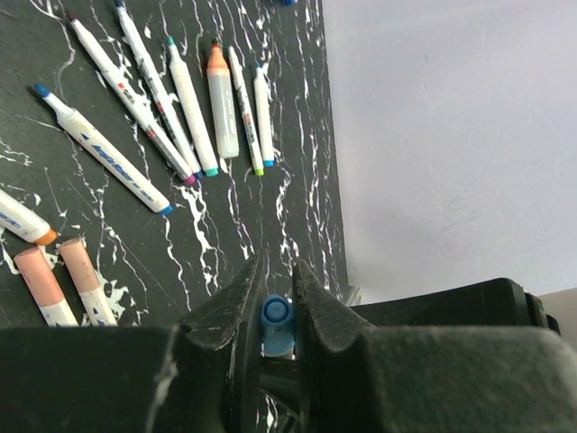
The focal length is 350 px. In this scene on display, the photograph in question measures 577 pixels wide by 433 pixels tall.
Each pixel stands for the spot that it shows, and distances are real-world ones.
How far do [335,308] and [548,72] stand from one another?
618mm

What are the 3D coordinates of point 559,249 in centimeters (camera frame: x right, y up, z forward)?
(45.4, -5.0, 57.1)

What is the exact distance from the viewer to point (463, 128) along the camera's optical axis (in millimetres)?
578

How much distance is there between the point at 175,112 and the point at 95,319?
154 millimetres

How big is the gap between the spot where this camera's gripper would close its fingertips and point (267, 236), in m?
0.266

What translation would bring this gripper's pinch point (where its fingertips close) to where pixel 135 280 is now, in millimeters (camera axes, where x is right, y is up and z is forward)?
(-100, -24, 96)

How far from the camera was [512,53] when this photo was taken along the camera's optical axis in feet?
1.722

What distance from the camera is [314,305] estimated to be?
0.091 metres

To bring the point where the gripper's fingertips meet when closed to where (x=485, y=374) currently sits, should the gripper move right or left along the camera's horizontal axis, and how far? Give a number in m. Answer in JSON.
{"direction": "right", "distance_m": 0.020}

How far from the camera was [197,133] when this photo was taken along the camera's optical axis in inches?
11.43

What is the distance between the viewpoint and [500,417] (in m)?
0.029

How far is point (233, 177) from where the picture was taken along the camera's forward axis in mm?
351

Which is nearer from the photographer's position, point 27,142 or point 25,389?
point 25,389

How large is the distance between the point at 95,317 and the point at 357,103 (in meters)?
0.557

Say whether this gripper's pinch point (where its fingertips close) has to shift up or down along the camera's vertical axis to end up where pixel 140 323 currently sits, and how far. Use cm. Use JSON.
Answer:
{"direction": "down", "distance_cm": 5.5}

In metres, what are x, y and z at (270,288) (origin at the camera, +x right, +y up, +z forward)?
(-0.013, -0.083, 0.423)

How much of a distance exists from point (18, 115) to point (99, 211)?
2.62 inches

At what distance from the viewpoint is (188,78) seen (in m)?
0.276

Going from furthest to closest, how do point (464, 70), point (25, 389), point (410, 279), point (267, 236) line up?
point (410, 279), point (464, 70), point (267, 236), point (25, 389)

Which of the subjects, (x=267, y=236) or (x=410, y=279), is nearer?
(x=267, y=236)

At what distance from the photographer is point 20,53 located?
0.179 m

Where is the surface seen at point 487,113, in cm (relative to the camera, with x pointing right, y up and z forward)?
(32.8, 16.9, 55.9)

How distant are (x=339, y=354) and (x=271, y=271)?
0.386 meters

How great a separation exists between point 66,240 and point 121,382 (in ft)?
0.665

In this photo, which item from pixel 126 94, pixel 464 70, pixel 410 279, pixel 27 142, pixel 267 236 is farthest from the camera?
pixel 410 279

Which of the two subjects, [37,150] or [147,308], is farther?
[147,308]

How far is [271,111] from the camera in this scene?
16.62 inches
